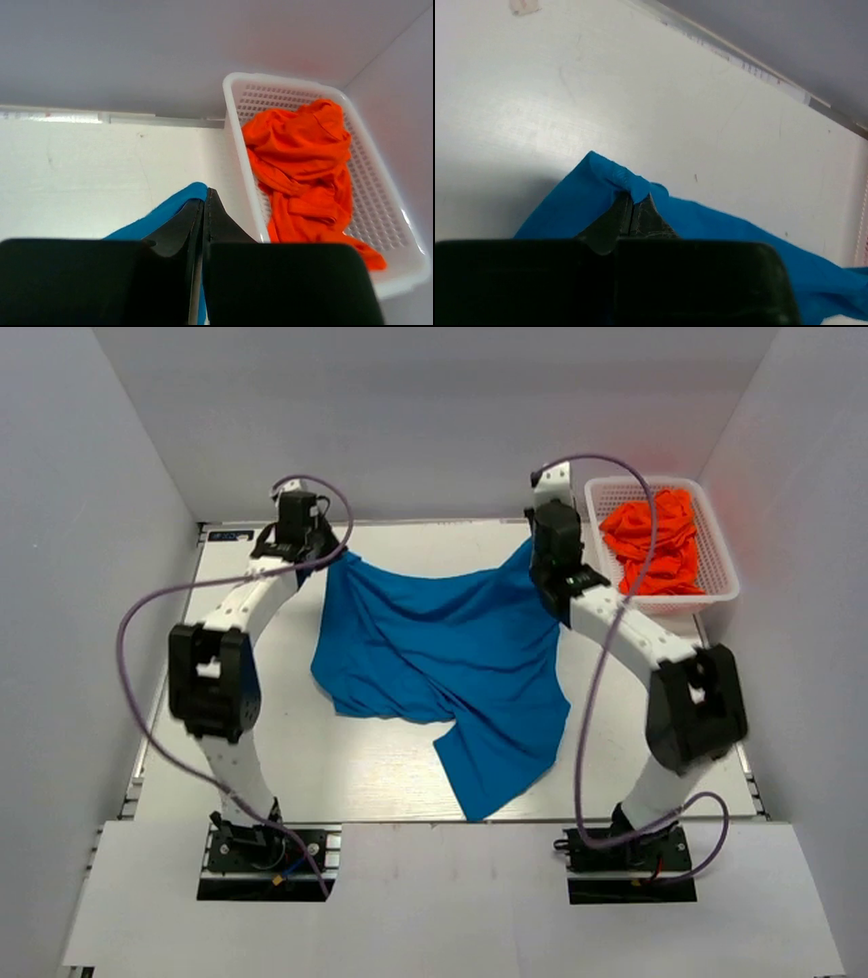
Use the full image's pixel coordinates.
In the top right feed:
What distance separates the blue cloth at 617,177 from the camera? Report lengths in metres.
0.152
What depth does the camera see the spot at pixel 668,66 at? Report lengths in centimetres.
32.3
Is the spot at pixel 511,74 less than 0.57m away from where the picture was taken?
Yep
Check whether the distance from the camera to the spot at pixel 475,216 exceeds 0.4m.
Nope
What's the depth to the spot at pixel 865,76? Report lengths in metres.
0.392
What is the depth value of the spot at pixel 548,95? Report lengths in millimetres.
263
